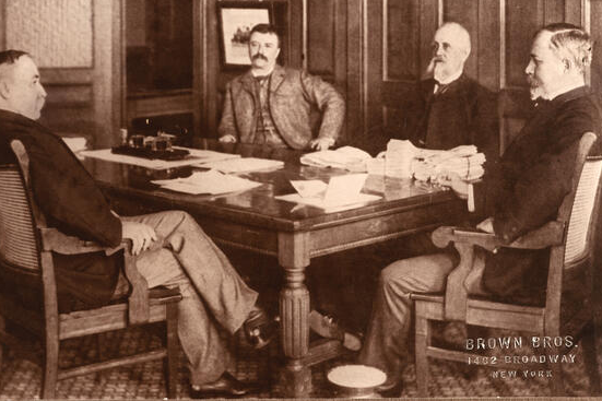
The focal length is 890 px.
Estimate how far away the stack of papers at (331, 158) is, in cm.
356.4
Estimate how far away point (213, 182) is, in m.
3.181
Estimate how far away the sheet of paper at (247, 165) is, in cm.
357.0
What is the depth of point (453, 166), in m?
3.311
